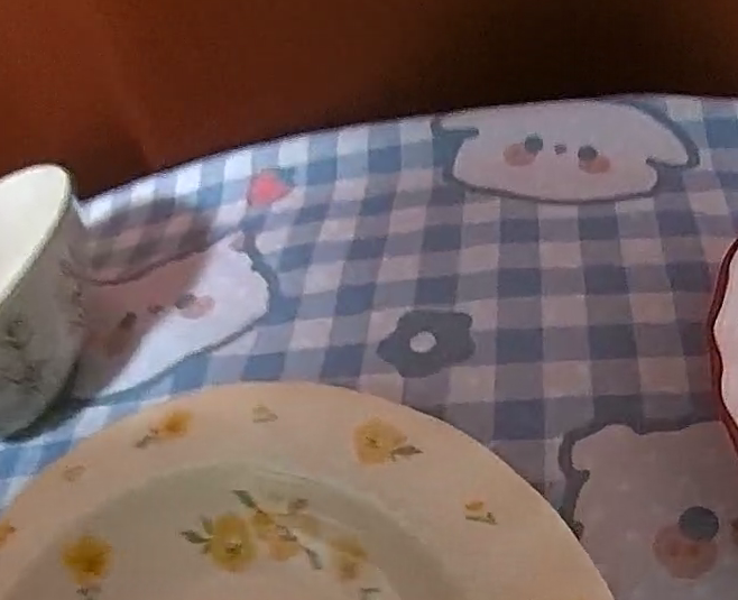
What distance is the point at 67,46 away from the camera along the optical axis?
311 millimetres

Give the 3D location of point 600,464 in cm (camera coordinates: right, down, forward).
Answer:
(6.3, 4.4, 17.8)

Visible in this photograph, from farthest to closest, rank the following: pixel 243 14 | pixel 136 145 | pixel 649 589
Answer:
pixel 136 145 > pixel 243 14 > pixel 649 589

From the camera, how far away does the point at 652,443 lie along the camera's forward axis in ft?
0.59

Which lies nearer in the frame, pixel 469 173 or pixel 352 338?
pixel 352 338

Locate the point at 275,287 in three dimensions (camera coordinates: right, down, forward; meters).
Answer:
(-0.037, -0.006, 0.273)

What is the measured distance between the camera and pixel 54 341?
0.753 feet

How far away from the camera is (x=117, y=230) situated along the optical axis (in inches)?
13.77

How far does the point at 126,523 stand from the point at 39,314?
0.269 ft

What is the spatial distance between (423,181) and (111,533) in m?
0.19

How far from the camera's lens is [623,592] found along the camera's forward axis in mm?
150

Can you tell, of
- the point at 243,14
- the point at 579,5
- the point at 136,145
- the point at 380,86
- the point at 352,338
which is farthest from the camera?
the point at 136,145

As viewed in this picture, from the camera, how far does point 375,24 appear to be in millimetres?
298

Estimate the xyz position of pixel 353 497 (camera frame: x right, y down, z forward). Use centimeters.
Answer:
(-0.4, 4.6, 15.9)

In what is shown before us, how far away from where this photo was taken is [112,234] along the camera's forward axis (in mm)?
348

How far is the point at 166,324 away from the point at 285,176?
93 mm

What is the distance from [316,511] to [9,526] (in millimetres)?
99

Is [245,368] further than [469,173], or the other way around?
[469,173]

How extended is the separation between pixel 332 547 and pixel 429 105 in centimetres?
23.0

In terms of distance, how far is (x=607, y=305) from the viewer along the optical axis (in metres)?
0.22

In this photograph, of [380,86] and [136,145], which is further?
[136,145]

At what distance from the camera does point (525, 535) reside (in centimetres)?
13.3

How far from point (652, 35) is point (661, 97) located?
3.0cm
